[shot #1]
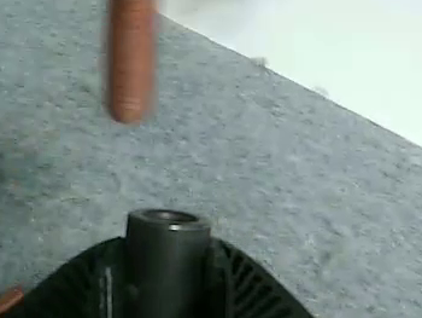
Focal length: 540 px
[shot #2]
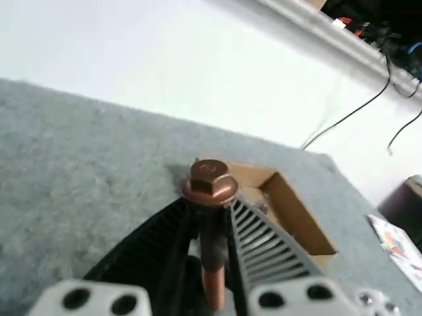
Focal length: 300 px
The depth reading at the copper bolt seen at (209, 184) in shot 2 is 10.8 cm.
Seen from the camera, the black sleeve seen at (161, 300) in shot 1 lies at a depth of 11.2 cm.
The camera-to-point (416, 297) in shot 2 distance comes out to 43.8 cm.
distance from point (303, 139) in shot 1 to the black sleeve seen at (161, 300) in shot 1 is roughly 30.6 cm
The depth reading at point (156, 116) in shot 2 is 50.6 cm.
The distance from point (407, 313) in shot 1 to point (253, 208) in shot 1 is 9.9 cm.
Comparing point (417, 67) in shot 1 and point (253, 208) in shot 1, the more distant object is point (417, 67) in shot 1.
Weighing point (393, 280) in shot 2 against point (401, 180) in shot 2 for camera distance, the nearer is point (393, 280) in shot 2.
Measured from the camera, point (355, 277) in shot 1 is 30.0 cm away.
